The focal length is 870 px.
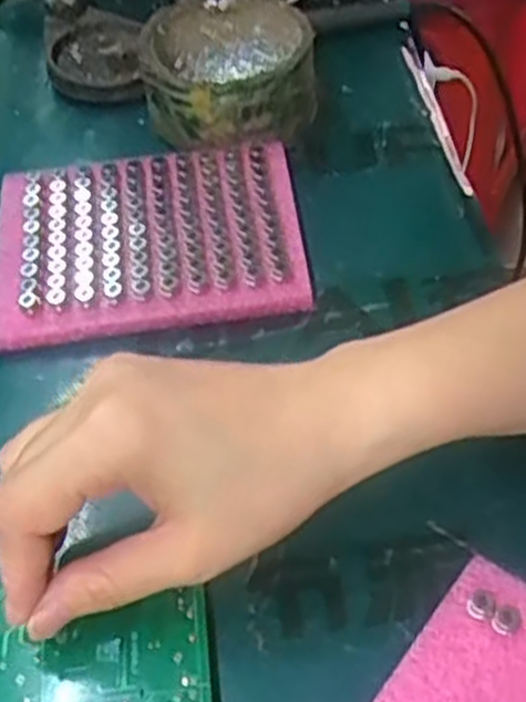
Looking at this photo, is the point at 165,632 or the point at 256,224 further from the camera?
the point at 256,224

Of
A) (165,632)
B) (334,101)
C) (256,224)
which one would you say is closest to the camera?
(165,632)

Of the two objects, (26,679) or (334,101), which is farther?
(334,101)

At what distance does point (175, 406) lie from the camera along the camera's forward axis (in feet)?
0.850

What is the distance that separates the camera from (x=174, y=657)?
0.282 metres

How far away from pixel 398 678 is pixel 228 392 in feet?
0.348

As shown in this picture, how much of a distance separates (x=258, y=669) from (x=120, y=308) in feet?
0.554

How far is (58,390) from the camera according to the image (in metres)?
0.370

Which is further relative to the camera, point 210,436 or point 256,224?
point 256,224

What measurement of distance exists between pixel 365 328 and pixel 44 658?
19.0cm

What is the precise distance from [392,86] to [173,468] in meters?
0.313

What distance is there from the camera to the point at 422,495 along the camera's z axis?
0.328 m

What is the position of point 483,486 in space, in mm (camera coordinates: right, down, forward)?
(85, 53, 330)

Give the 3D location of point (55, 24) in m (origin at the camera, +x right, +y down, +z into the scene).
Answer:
(-0.115, -0.182, 0.520)

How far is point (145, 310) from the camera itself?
0.385m

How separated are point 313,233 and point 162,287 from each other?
7.8 centimetres

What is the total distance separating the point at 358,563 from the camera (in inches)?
12.22

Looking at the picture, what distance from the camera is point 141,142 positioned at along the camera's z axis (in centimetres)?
47.8

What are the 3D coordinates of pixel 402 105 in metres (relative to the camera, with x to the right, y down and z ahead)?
(0.076, -0.131, 0.482)

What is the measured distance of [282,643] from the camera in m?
0.293

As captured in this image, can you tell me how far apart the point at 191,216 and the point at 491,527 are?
19.8 cm

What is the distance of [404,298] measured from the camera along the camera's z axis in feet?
1.303

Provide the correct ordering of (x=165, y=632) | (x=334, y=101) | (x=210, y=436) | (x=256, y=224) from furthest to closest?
(x=334, y=101), (x=256, y=224), (x=165, y=632), (x=210, y=436)
